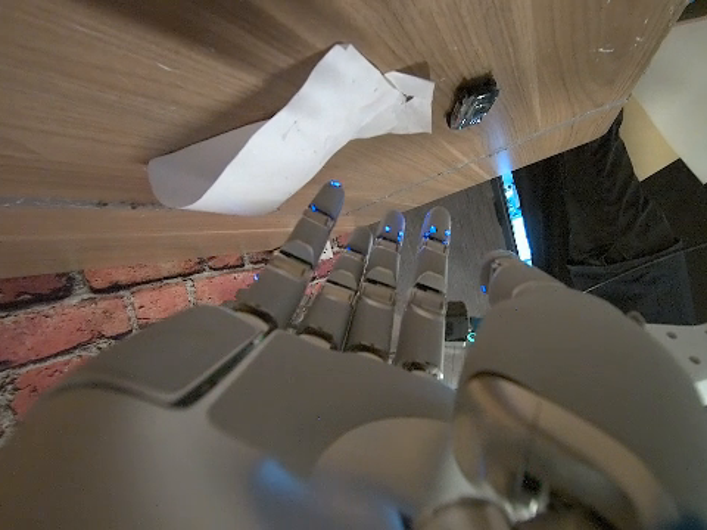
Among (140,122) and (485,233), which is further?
(485,233)

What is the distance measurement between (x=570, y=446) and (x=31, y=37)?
0.696 feet

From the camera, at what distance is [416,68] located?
22.3cm

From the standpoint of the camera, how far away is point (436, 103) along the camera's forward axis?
28.4cm

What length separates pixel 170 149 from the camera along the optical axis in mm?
253

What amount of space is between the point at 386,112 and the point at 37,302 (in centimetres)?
50.8

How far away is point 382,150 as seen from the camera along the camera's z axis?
1.180 ft

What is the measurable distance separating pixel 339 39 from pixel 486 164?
1.446 ft

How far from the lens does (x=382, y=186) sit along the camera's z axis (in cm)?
51.0

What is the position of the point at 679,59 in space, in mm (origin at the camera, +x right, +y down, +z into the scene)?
(1396, -816, 1249)

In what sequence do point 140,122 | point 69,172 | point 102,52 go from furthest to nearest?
point 69,172 > point 140,122 > point 102,52

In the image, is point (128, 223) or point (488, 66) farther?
point (128, 223)

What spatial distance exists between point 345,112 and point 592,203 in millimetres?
1228

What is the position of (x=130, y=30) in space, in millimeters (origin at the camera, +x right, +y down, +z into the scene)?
(-90, -89, 152)

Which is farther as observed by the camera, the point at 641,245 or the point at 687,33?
the point at 687,33

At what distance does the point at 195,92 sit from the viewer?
199 mm

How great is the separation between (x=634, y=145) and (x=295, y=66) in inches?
75.70

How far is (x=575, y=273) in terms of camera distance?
1.189 metres

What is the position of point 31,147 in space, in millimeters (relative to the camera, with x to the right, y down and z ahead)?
(-180, -61, 216)

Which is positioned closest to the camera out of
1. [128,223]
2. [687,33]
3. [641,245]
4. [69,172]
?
[69,172]

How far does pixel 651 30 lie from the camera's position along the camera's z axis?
0.809 feet

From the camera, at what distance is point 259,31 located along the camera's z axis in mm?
167

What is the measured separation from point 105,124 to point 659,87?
1.994 meters
